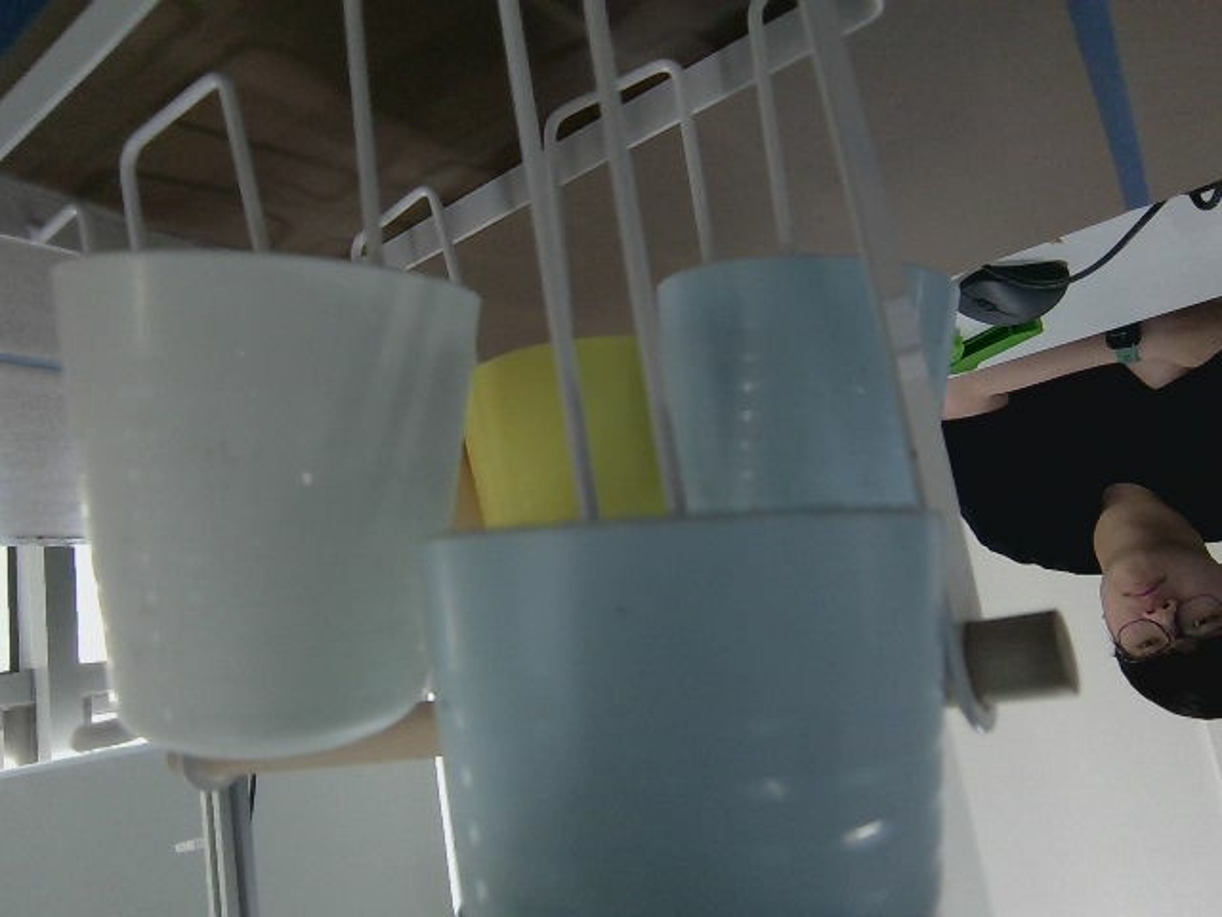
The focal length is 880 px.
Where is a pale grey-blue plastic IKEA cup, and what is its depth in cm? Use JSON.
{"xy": [690, 707], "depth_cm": 9.5}
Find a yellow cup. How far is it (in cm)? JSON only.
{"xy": [516, 421], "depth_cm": 23.7}
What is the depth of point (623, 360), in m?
0.24
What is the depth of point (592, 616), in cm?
9.6
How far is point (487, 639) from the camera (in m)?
0.10
